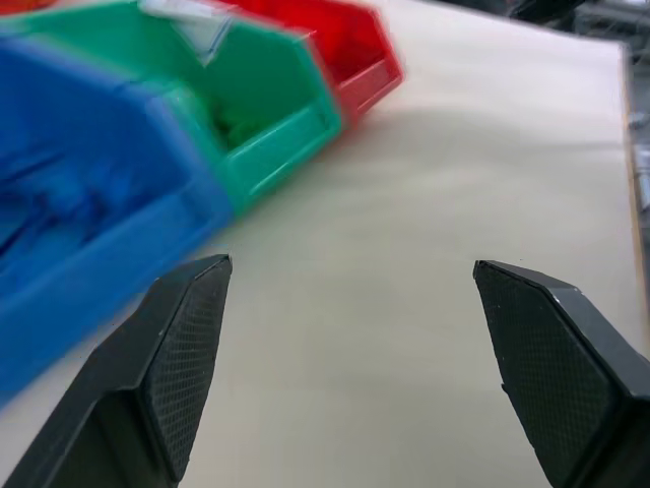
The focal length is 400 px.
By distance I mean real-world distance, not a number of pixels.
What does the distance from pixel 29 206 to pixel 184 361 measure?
0.647ft

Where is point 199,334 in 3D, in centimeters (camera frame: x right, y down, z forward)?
(-2.4, 1.7, 7.7)

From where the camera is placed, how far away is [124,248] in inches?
6.38

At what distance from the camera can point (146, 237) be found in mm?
169

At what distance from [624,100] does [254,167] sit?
0.442 m

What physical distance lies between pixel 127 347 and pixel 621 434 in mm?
74

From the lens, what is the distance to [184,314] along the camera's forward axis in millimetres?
69

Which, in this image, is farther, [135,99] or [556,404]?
[135,99]

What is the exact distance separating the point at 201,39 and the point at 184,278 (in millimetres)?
267

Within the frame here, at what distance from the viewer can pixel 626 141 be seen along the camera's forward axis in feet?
1.174

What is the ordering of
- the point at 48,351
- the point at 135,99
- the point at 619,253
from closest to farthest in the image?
the point at 48,351, the point at 135,99, the point at 619,253

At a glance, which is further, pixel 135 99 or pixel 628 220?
pixel 628 220

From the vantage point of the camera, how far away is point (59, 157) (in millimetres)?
233

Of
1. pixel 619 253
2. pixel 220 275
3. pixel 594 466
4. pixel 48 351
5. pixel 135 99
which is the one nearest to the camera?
pixel 594 466

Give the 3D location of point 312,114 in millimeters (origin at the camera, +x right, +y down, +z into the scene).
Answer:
(-8, -85, 260)

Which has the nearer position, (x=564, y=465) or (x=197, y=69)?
(x=564, y=465)

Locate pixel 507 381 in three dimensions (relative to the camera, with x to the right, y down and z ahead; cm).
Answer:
(3.9, 2.9, 8.5)

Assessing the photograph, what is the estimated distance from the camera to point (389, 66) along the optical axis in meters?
0.340

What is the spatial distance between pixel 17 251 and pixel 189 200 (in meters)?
0.090

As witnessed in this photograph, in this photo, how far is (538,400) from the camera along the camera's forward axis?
0.073 meters

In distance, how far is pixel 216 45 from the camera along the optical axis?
289mm

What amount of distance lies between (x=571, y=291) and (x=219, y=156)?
0.167 m

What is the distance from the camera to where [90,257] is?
15.2 centimetres
